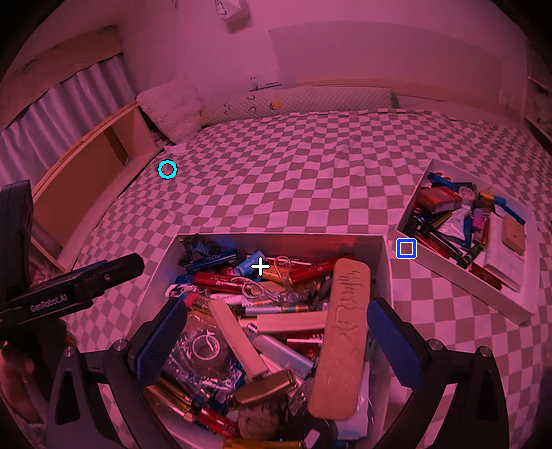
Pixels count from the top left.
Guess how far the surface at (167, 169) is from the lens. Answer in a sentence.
Seen from the camera, the surface at (167, 169) lies at a depth of 26.4 inches.

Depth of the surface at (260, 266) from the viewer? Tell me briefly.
The surface at (260, 266) is at a depth of 10.1 inches.

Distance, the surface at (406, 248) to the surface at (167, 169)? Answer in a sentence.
From the surface at (406, 248) to the surface at (167, 169) it is 30.0 inches.

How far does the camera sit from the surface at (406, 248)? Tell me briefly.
The scene depth at the surface at (406, 248) is 11.1 inches.

